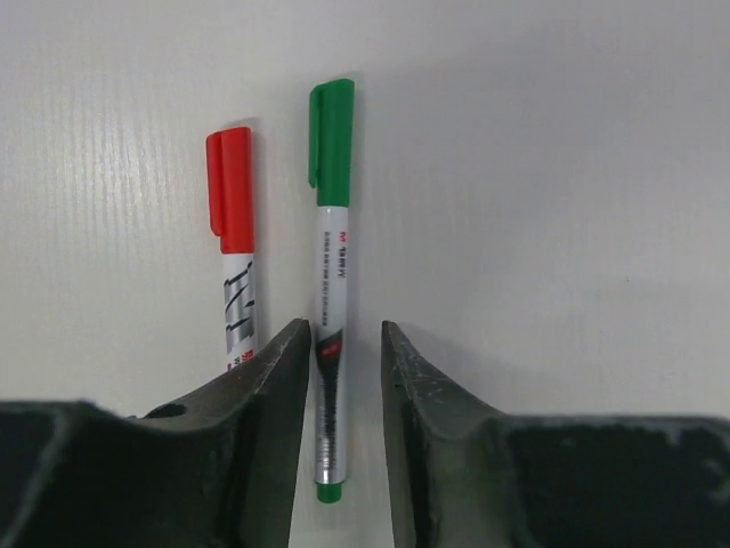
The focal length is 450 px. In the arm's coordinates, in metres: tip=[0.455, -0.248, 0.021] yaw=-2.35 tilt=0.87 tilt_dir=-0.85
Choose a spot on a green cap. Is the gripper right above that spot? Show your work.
Green cap: pixel (333, 97)
Where the gripper would land: (366, 331)
Offset right in the image ≈ -0.012 m
Offset up in the image ≈ 0.076 m
Image right, in the arm's axes = (cos(yaw), sin(yaw)) = (cos(-2.35), sin(-2.35)) = (-0.703, -0.711)
Image up, in the arm's axes = (-sin(yaw), cos(yaw)) = (0.711, -0.703)
Move = offset right × image right + offset up × image up = -0.012 × (-0.703, -0.711) + 0.076 × (0.711, -0.703) = (0.062, -0.045) m
Target = tip + move = (0.455, -0.248) + (0.062, -0.045) = (0.517, -0.293) m
Distance to move = √(0.062² + (-0.045)²) = 0.077 m
Lined up (within 0.02 m)? 0.077 ≥ 0.02, so no
